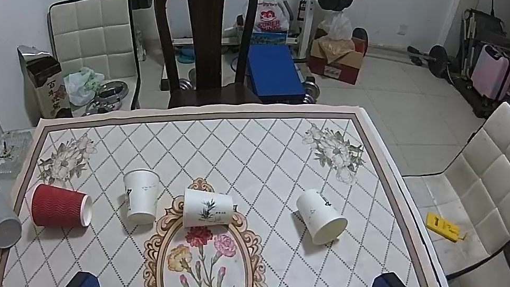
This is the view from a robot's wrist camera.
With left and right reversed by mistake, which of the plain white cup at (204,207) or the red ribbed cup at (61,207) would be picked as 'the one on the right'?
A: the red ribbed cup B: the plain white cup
A
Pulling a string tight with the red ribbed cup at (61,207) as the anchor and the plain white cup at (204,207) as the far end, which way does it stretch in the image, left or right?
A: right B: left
A
